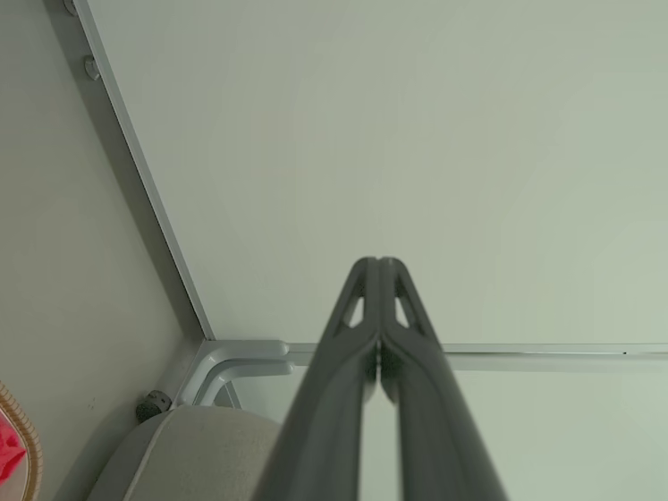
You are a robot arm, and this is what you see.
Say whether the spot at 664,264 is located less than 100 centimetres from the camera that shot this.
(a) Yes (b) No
a
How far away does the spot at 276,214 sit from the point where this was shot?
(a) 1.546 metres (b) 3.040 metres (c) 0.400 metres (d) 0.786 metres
d
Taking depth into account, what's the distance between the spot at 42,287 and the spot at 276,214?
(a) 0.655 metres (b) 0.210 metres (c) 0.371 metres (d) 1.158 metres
c
